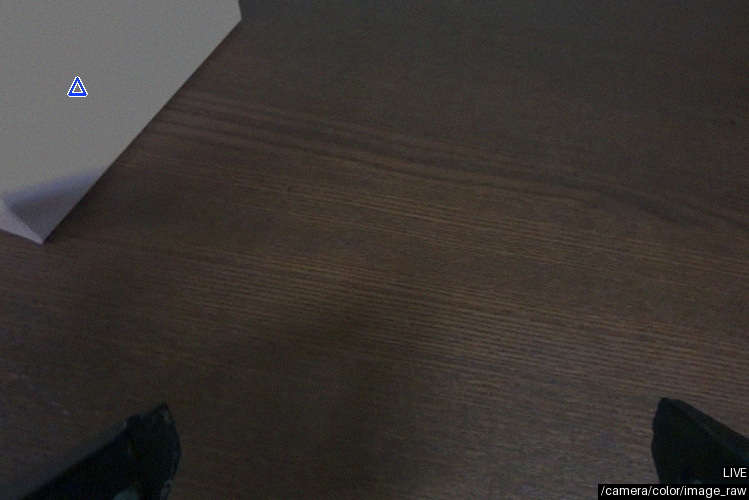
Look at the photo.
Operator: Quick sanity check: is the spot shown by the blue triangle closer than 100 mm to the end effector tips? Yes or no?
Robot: No
